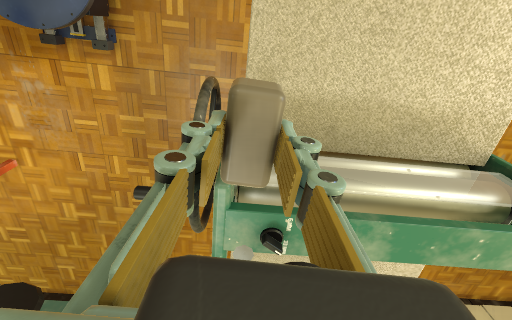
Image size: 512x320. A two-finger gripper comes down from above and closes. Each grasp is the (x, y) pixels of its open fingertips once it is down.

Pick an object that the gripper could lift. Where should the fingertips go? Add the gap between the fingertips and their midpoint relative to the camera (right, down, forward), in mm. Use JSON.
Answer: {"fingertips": [[249, 230], [294, 243]], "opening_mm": 70, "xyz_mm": [24, 110, 365]}

